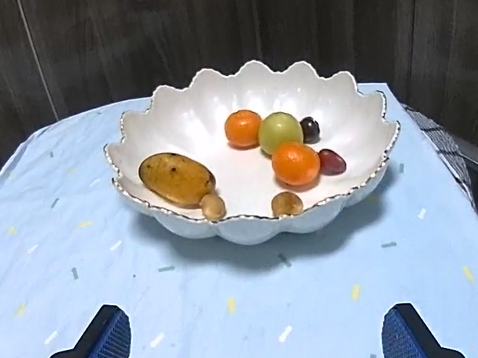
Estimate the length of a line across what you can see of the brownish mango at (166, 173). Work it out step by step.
Real size ≈ 7.0 cm
Opposite edges: (142, 161), (208, 194)
Size in the image = √((208 − 142)² + (194 − 161)²) = 74 px
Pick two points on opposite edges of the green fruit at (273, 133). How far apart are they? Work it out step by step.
Real size ≈ 4.5 cm
Opposite edges: (259, 140), (299, 123)
Size in the image = √((299 − 259)² + (140 − 123)²) = 43 px
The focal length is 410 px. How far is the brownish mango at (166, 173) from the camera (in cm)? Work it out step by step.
Distance = focal length × real size / size in the image = 410 × 7.0 / 74 = 38.8 cm
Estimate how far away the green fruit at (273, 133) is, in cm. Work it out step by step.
Distance = focal length × real size / size in the image = 410 × 4.5 / 43 = 42.9 cm
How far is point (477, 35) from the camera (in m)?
0.425
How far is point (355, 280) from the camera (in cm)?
31.6
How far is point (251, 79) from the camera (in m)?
0.500
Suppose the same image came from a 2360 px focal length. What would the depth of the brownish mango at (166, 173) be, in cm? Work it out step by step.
Distance = focal length × real size / size in the image = 2360 × 7.0 / 74 = 223.2 cm
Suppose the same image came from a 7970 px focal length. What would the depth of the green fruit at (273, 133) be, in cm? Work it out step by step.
Distance = focal length × real size / size in the image = 7970 × 4.5 / 43 = 834.1 cm
